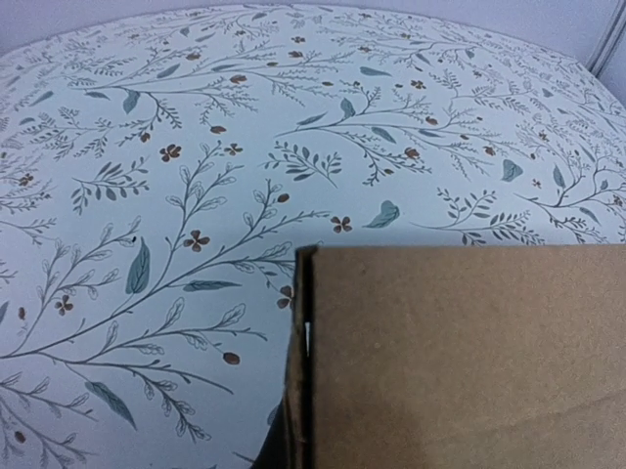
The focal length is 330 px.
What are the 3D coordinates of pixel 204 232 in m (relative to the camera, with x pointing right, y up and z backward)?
(-0.060, -0.001, -0.183)

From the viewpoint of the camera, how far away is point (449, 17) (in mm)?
439

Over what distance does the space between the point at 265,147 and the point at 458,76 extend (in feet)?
0.804

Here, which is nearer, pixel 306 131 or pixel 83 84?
pixel 306 131

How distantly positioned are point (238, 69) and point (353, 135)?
0.447 feet

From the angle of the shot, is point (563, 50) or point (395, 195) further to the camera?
point (563, 50)

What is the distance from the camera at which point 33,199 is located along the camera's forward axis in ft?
0.608

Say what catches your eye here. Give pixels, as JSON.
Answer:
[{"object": "cardboard", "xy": [460, 362]}]

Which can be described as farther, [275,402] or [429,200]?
[429,200]

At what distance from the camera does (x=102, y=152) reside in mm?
214

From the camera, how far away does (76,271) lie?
0.526 ft

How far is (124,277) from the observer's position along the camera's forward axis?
16.2 cm

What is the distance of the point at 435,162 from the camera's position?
23.1 cm

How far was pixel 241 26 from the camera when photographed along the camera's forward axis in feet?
1.141

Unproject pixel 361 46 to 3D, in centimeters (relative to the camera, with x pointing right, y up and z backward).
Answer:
(5.8, 20.7, -33.4)

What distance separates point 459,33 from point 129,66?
452 mm

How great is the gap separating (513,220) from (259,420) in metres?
0.205

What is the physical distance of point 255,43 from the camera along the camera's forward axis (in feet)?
1.052
